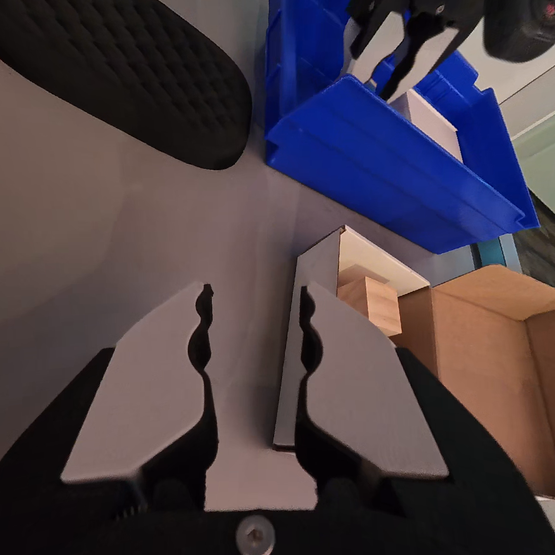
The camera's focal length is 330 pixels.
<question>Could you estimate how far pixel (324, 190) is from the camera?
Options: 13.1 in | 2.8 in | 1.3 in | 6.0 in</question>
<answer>13.1 in</answer>
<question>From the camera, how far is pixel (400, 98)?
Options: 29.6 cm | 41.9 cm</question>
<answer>41.9 cm</answer>
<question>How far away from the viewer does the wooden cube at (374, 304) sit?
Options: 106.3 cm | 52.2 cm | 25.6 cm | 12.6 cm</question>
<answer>25.6 cm</answer>
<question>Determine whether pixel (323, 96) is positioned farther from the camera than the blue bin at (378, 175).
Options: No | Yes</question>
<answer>No</answer>
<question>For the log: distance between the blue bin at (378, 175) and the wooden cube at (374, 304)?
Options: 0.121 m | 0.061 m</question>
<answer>0.121 m</answer>
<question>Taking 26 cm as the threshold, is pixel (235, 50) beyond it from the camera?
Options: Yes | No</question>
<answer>Yes</answer>
